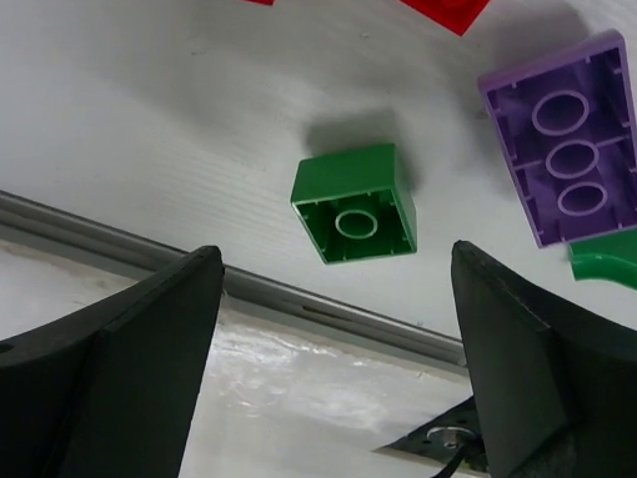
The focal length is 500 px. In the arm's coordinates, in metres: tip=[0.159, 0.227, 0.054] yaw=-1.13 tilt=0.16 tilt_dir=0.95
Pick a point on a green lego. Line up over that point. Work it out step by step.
Green lego: pixel (352, 201)
Spot straight below the gripper: (339, 231)
Error right in the picture ≈ 0.004 m
Error up in the picture ≈ 0.011 m
Picture right, in the arm's axes = (cos(yaw), sin(yaw)) = (cos(-1.13), sin(-1.13)) = (0.427, -0.904)
Picture up, in the arm's axes = (-sin(yaw), cos(yaw)) = (0.904, 0.427)
Move = error right × picture right + error up × picture up = 0.004 × (0.427, -0.904) + 0.011 × (0.904, 0.427) = (0.012, 0.001) m
Target = tip + move = (0.159, 0.227) + (0.012, 0.001) = (0.171, 0.228) m
Distance to move = √(0.012² + 0.001²) = 0.012 m
Lined up to begin with (within 0.02 m)? 0.012 < 0.02, so yes
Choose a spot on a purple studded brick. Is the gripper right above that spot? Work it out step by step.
Purple studded brick: pixel (560, 107)
Spot straight below the gripper: (339, 231)
Error right in the picture ≈ 0.056 m
Error up in the picture ≈ 0.046 m
Picture right, in the arm's axes = (cos(yaw), sin(yaw)) = (cos(-1.13), sin(-1.13)) = (0.427, -0.904)
Picture up, in the arm's axes = (-sin(yaw), cos(yaw)) = (0.904, 0.427)
Move = error right × picture right + error up × picture up = 0.056 × (0.427, -0.904) + 0.046 × (0.904, 0.427) = (0.065, -0.031) m
Target = tip + move = (0.159, 0.227) + (0.065, -0.031) = (0.224, 0.196) m
Distance to move = √(0.065² + (-0.031)²) = 0.072 m
Lined up (within 0.02 m)? 0.072 ≥ 0.02, so no
